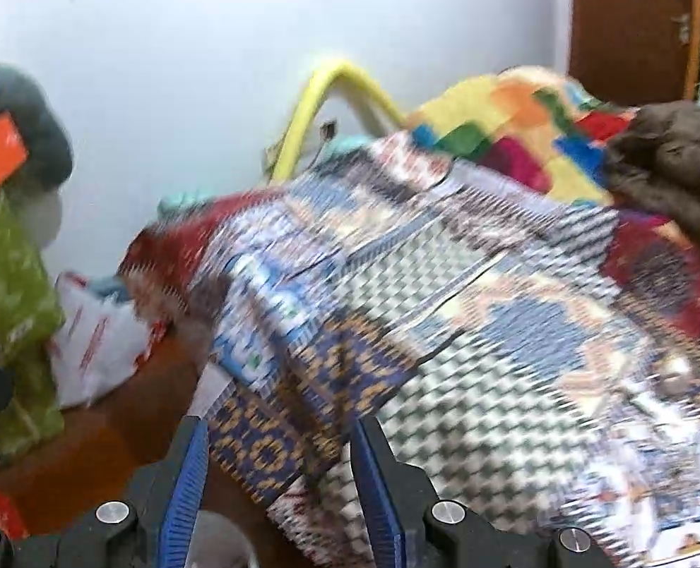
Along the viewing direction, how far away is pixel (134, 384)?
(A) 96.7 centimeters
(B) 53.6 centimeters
(A) 96.7 centimeters
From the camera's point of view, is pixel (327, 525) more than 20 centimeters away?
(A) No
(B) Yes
(B) Yes
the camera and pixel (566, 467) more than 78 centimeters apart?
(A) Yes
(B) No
(B) No
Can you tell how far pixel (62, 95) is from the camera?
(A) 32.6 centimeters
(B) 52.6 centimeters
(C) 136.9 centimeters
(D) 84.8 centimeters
(D) 84.8 centimeters
